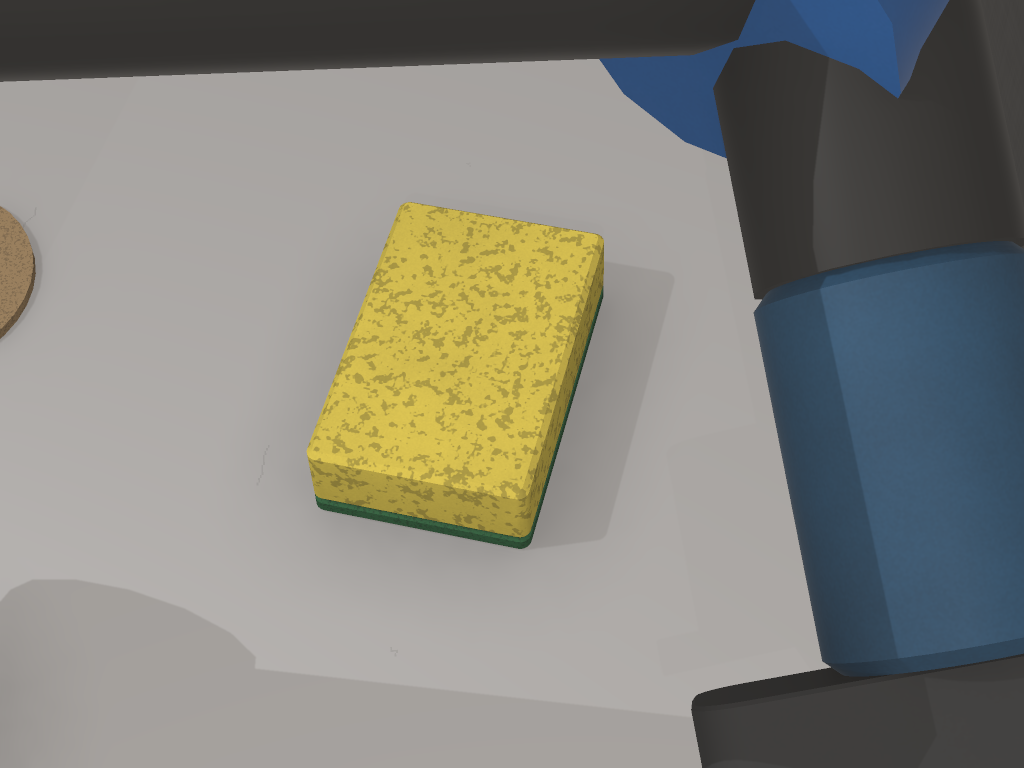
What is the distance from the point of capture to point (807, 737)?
0.36 metres

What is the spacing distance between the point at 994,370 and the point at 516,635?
31.3 cm

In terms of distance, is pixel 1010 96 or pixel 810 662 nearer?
pixel 810 662

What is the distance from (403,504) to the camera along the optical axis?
0.66 m

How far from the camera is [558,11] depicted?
1.138 feet

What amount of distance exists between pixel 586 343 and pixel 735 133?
1.098 ft

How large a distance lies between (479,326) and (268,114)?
0.523 feet

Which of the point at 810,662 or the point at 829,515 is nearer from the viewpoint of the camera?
the point at 829,515

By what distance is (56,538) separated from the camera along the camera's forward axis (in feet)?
2.22

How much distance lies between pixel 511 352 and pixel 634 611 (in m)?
0.09

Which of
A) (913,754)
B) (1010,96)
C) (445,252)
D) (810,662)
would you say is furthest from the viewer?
(1010,96)

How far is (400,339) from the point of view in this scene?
0.68 metres

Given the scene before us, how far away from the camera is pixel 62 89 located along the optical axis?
803 millimetres

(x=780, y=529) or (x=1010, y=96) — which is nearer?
(x=780, y=529)

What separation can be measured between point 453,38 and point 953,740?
0.15 m

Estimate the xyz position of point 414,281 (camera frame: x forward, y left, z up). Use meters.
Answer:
(0.697, 0.033, 0.035)

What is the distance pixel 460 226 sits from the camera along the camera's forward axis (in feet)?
2.33

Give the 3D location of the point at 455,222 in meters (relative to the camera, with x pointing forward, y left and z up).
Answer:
(0.713, 0.020, 0.056)

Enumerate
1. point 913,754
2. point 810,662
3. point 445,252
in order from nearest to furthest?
point 913,754
point 810,662
point 445,252

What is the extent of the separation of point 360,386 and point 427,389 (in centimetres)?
2.2

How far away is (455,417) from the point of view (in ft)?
2.17

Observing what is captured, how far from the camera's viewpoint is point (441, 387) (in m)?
0.67

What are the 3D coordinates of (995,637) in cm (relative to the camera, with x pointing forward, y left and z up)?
(35.4, -8.3, -4.4)
